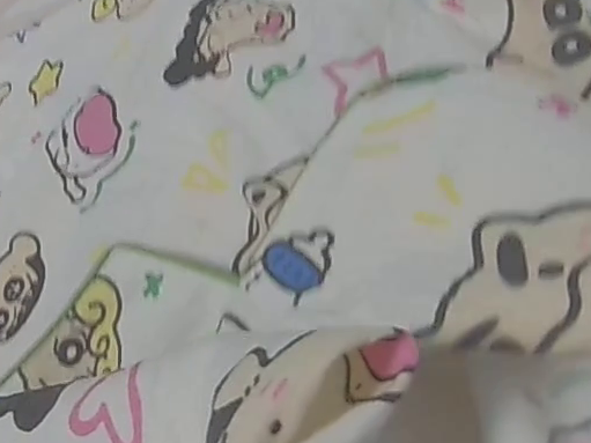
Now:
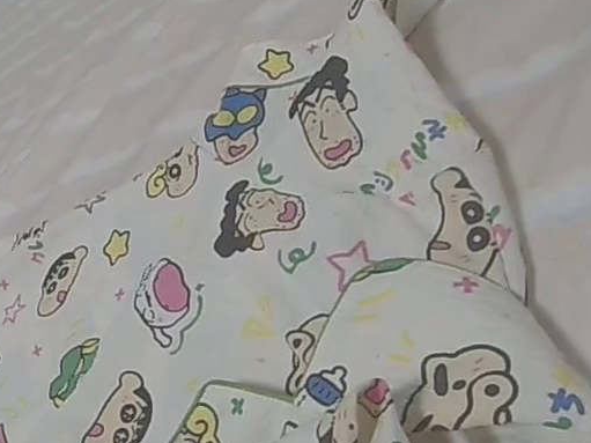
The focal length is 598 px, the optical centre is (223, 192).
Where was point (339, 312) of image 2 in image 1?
[330, 147]
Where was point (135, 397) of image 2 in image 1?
[26, 267]
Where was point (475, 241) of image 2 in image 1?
[568, 51]
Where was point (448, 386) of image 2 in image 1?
[527, 272]
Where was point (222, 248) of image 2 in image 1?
[174, 76]
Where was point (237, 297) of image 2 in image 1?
[182, 137]
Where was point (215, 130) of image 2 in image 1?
out of view
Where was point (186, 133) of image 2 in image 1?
out of view
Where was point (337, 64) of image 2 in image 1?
out of view
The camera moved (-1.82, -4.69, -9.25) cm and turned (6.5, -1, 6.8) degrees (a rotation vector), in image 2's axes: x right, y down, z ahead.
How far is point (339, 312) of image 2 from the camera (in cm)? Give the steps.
In image 1: (330, 147)
Lens distortion: small
Without the rotation = (330, 147) rotated by (-6.5, 1, -6.8) degrees = (338, 202)
Shift in y = 202 - 312 = -110 px
Pixels from centre = 202 - 192 = 10 px
Depth = (focal length * move down - pixels from centre * move ahead) / shift = (598 * (-4.69) - 10 * (-9.25)) / (-110) = (-2804.62 - (-92.5)) / (-110) = -2712.12 / (-110) = 24.7 cm
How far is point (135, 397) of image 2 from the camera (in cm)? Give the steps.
In image 1: (26, 267)
Lens distortion: too large to triangulate
Depth ~ 30.6 cm
